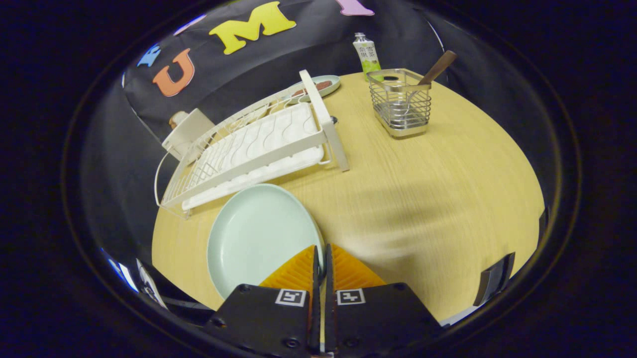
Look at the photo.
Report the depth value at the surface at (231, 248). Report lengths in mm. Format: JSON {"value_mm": 193}
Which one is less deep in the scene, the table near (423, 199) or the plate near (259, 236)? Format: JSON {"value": "table"}
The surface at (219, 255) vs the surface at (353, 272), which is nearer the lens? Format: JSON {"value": "surface at (353, 272)"}
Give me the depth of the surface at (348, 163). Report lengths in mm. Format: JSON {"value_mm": 224}
